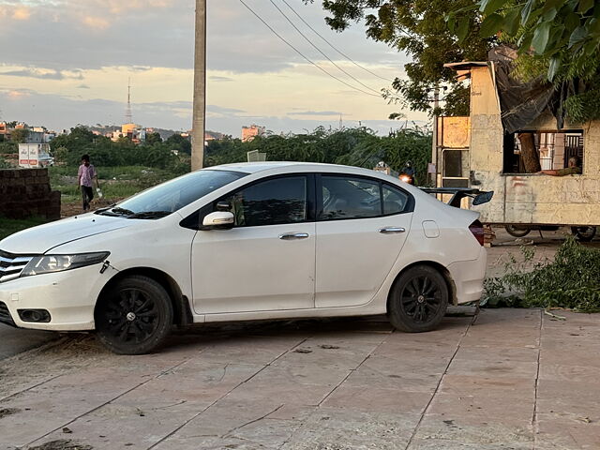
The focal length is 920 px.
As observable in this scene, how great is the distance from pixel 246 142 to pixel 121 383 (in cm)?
3659

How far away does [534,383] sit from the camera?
269 inches

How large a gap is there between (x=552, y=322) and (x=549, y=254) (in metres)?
7.46

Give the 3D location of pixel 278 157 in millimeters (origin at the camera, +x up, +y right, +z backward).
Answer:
(2906, -902, -39125)

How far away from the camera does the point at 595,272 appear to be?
1096cm

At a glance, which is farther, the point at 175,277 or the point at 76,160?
the point at 76,160

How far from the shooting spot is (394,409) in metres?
6.12

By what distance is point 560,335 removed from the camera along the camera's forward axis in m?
8.74

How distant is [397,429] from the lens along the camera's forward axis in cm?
566

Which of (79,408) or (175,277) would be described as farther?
(175,277)

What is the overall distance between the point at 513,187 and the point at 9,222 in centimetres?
1026

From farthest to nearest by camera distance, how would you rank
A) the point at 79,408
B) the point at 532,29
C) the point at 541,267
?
the point at 541,267 → the point at 79,408 → the point at 532,29

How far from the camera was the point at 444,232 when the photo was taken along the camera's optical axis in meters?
8.84

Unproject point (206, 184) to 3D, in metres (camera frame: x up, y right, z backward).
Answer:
(0.37, -0.85, -8.38)

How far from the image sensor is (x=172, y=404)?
620cm

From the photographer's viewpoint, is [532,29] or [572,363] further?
[572,363]

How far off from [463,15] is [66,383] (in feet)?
13.9

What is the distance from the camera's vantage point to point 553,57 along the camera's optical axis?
4695mm

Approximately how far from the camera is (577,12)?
4.02 meters

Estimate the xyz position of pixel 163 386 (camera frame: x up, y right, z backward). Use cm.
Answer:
(-118, -100, -668)

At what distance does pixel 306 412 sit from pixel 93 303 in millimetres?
2302

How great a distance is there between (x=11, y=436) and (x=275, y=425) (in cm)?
160

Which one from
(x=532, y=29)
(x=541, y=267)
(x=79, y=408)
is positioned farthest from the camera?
(x=541, y=267)
